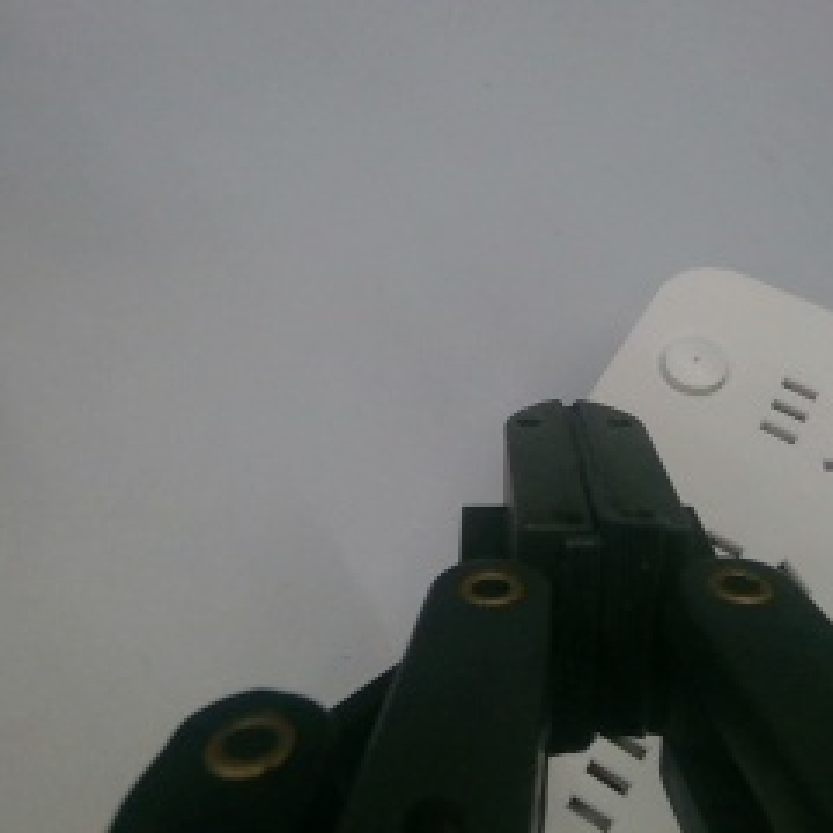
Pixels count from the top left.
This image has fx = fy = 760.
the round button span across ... 15 mm
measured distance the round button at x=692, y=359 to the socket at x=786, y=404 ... 22 mm
